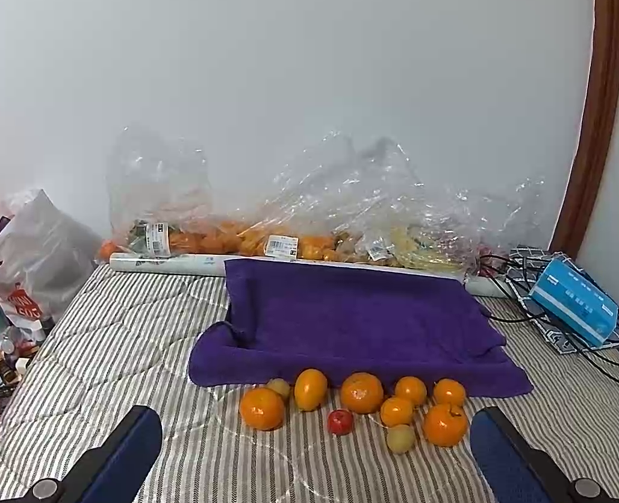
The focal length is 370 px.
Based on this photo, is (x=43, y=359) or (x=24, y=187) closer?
(x=43, y=359)

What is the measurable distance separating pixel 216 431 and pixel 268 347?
128 millimetres

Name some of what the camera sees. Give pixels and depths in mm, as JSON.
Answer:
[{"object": "small red fruit", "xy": [340, 421], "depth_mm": 314}, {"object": "purple towel", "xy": [354, 325], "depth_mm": 473}, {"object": "blue tissue box", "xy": [574, 304], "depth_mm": 475}]

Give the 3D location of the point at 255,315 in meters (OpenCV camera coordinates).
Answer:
(-0.069, 0.082, 0.467)

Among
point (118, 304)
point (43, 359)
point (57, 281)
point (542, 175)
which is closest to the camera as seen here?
point (43, 359)

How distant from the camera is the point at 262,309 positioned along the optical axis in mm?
486

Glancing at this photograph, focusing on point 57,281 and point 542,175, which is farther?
point 542,175

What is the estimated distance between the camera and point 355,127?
635mm

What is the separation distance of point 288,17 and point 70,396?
63.3 centimetres

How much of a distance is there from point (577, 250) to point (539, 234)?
10.6 cm

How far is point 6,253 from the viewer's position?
18.73 inches

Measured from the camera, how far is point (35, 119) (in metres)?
0.551

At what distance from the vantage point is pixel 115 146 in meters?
0.407

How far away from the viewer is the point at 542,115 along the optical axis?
63.3 centimetres

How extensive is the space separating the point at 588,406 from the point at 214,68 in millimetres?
765

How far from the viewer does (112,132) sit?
23.32 inches

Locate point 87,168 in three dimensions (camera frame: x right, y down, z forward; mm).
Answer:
(-426, -173, 615)

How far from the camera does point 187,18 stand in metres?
0.522
